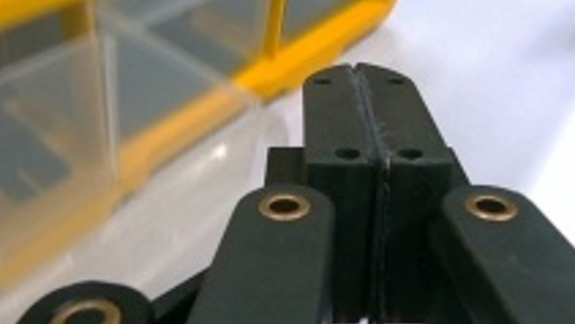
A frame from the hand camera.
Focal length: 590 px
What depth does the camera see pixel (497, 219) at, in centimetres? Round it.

Around 8 centimetres.

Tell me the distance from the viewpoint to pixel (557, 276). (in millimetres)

Around 64 millimetres.

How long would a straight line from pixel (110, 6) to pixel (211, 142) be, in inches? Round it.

Around 5 inches.

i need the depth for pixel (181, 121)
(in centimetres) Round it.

Around 29 centimetres.

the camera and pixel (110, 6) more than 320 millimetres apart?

No.

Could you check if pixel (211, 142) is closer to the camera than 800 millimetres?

Yes.

